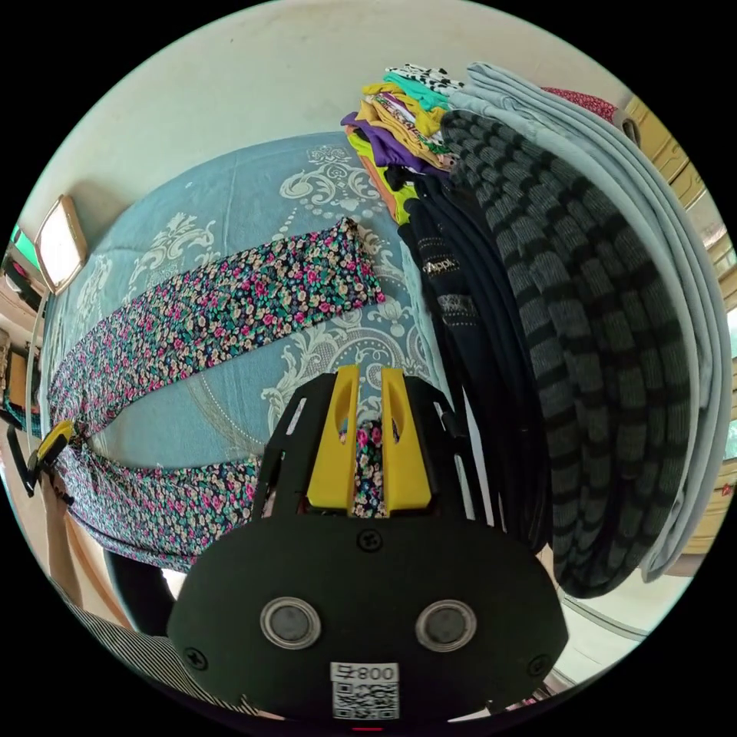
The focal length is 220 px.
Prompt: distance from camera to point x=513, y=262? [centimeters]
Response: 13.6 cm.

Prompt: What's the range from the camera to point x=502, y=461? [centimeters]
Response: 18.1 cm.

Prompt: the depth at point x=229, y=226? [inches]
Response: 13.6 in.

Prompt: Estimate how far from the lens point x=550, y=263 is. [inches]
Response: 4.0 in.

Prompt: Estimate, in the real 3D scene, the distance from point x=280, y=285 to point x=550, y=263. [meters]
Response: 0.352 m.

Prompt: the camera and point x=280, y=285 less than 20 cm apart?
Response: No.

